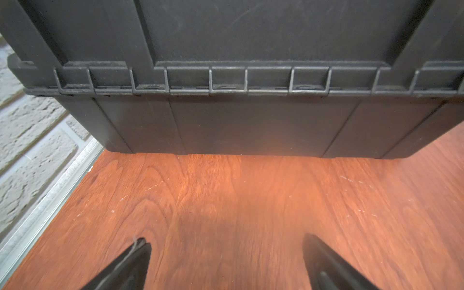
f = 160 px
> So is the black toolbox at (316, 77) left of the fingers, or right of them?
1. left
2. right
2. right
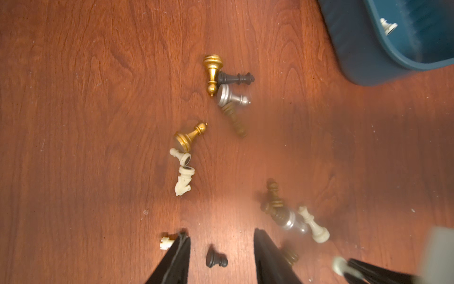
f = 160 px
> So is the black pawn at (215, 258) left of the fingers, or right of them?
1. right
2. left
2. left
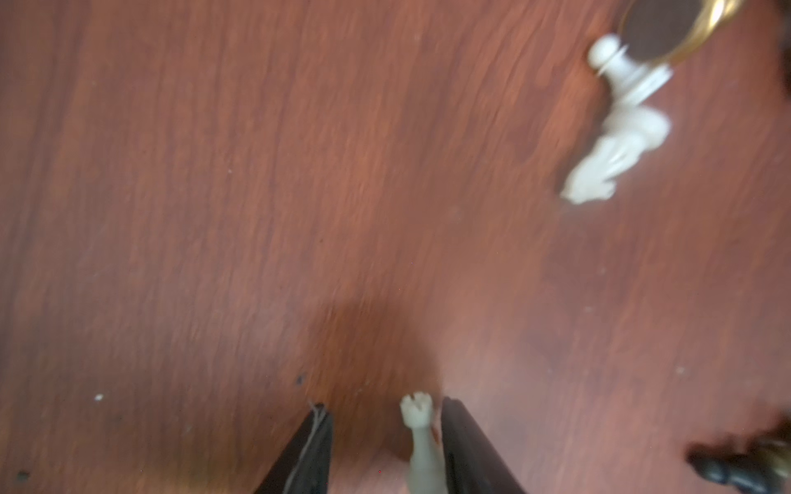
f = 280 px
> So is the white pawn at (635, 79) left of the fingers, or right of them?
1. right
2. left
1. right
